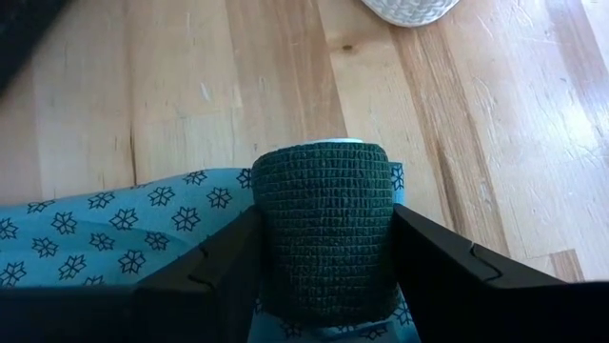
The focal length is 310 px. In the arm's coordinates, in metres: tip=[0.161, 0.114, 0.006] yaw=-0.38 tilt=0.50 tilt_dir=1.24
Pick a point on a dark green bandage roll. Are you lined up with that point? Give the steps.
Dark green bandage roll: at (324, 229)
Where the gripper would land: (330, 223)
Error right in the image ≈ -0.003 m
Error up in the image ≈ -0.001 m
Image right, in the arm's axes = (cos(yaw), sin(yaw)) = (cos(-0.38), sin(-0.38)) = (0.929, -0.371)
Image up, in the arm's axes = (-sin(yaw), cos(yaw)) = (0.371, 0.929)
Move = error right * image right + error up * image up = -0.003 * (0.929, -0.371) + (-0.001) * (0.371, 0.929) = (-0.003, 0.000) m
Target = tip + move = (0.161, 0.114) + (-0.003, 0.000) = (0.158, 0.114) m
Distance to move = sqrt((-0.003)^2 + 0.000^2) = 0.003 m
Lined up (within 0.02 m)? 0.003 < 0.02, so yes
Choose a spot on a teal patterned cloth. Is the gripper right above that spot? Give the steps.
Teal patterned cloth: at (106, 239)
Where the gripper would land: (330, 223)
Error right in the image ≈ -0.085 m
Error up in the image ≈ -0.007 m
Image right, in the arm's axes = (cos(yaw), sin(yaw)) = (cos(-0.38), sin(-0.38)) = (0.929, -0.371)
Image up, in the arm's axes = (-sin(yaw), cos(yaw)) = (0.371, 0.929)
Move = error right * image right + error up * image up = -0.085 * (0.929, -0.371) + (-0.007) * (0.371, 0.929) = (-0.082, 0.025) m
Target = tip + move = (0.161, 0.114) + (-0.082, 0.025) = (0.079, 0.139) m
Distance to move = sqrt((-0.082)^2 + 0.025^2) = 0.086 m
Lined up (within 0.02 m)? 0.086 >= 0.02, so no
